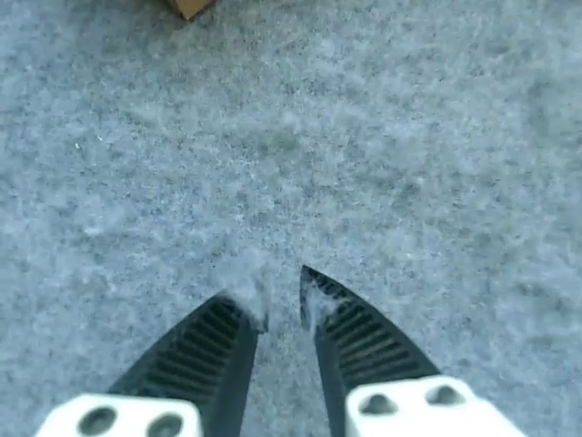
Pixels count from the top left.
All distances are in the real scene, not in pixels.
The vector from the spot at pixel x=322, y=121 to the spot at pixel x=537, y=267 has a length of 83 millimeters.
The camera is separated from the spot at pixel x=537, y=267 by 129 millimeters.
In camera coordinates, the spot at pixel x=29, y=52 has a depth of 152 millimeters.
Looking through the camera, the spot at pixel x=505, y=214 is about 131 millimeters away.
